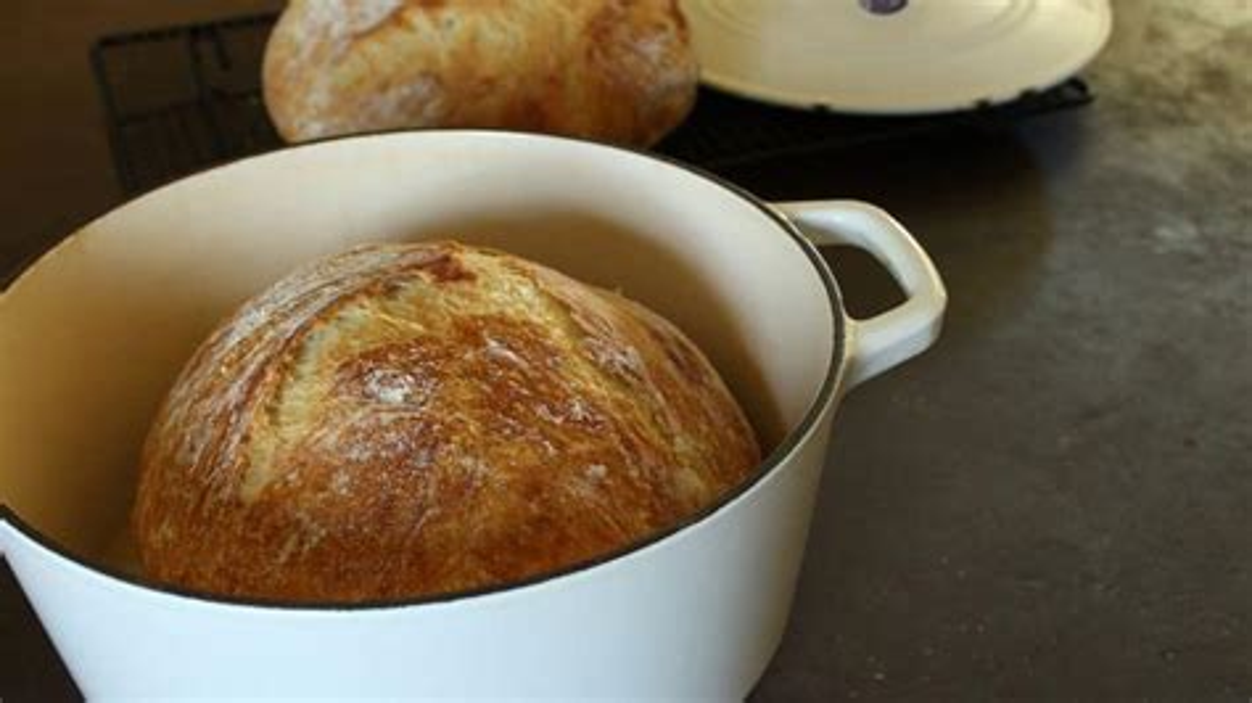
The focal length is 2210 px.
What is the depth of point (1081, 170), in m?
1.003
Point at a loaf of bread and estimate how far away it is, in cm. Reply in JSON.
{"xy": [429, 434], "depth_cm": 65.1}
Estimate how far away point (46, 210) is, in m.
0.991
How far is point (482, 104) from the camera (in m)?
0.901
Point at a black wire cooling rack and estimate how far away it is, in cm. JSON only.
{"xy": [228, 117], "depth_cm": 102.5}
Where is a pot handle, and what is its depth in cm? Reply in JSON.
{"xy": [899, 262], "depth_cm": 70.3}
